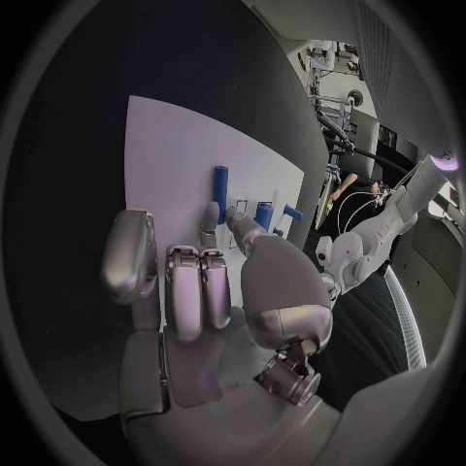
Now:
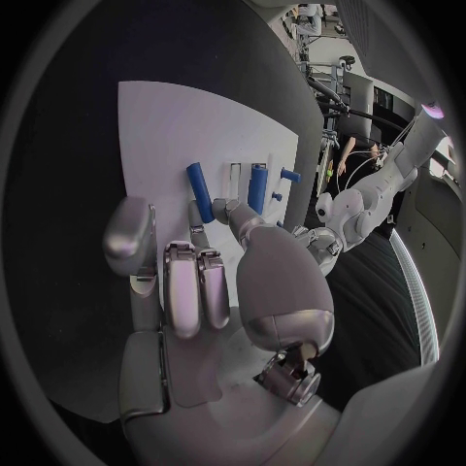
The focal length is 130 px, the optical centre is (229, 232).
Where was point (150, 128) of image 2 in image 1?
[160, 154]
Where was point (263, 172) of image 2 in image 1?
[268, 211]
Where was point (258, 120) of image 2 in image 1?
[268, 157]
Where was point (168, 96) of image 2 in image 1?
[182, 122]
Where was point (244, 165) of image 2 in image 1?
[250, 202]
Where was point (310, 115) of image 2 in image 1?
[316, 152]
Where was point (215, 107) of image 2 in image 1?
[228, 140]
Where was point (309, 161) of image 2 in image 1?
[311, 196]
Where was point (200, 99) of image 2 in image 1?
[214, 130]
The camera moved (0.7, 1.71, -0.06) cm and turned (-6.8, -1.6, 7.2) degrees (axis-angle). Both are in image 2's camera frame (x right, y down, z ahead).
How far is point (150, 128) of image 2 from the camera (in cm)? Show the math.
Match in image 1: (160, 154)
Lens distortion: too large to triangulate
Depth by eye ≈ 8.6 cm
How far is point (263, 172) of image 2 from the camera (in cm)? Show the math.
Match in image 1: (268, 211)
Lens distortion: too large to triangulate
Depth by eye ≈ 16.9 cm
